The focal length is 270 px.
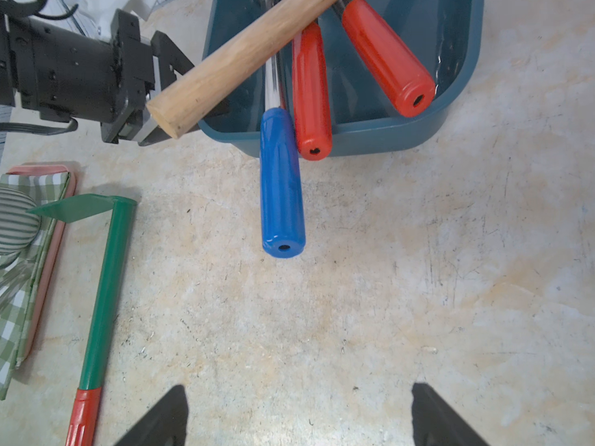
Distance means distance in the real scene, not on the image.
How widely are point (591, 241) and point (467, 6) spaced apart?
18.1cm

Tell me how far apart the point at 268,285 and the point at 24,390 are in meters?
0.429

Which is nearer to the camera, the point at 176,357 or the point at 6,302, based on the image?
the point at 176,357

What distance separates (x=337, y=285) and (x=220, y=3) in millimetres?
294

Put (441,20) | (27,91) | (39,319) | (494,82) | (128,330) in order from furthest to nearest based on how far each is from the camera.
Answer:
1. (39,319)
2. (128,330)
3. (441,20)
4. (494,82)
5. (27,91)

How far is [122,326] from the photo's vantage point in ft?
1.163

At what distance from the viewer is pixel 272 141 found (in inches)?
7.26

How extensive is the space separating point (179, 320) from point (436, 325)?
27.3 centimetres

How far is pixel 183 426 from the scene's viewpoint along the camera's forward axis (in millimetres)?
85

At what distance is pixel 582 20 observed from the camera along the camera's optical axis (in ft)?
0.741

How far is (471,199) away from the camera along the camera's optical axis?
229mm

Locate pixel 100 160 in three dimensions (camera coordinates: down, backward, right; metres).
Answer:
(-0.095, -0.453, -0.320)

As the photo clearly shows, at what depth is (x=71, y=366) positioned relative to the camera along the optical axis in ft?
1.233

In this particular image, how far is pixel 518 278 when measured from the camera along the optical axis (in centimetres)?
20.4

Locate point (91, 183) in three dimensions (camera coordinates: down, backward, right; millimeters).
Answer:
(-59, -448, -332)

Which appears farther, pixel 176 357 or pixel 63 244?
pixel 63 244

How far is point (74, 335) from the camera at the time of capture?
388 millimetres

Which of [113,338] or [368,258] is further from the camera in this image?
[113,338]

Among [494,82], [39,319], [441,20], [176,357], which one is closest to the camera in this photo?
[494,82]

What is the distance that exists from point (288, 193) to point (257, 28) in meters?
0.106

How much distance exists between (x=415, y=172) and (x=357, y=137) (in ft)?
0.240

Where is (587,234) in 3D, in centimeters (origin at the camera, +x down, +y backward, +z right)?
(0.7, -19.4, 21.0)

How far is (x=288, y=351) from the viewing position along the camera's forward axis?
262mm
